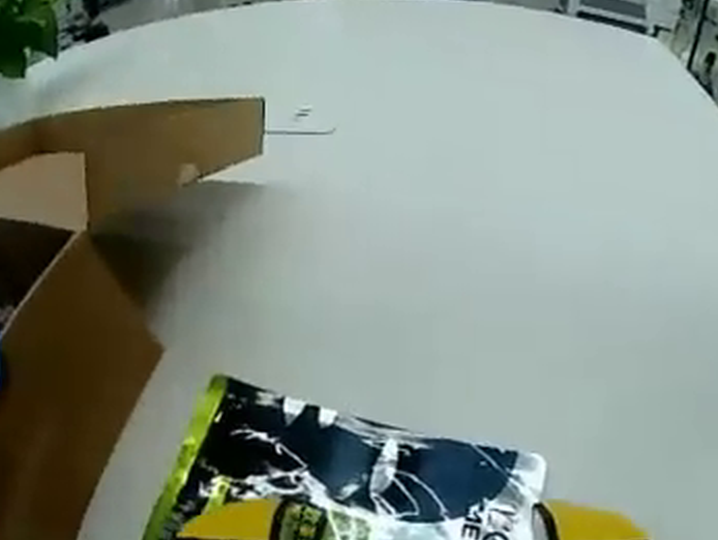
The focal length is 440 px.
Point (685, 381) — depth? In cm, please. 18.1 cm.
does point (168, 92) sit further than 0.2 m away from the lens Yes.
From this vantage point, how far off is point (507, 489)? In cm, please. 15.2 cm.
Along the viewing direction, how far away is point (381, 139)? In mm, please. 355 mm.
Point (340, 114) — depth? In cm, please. 39.3 cm.
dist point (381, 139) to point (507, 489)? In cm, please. 28.6 cm.
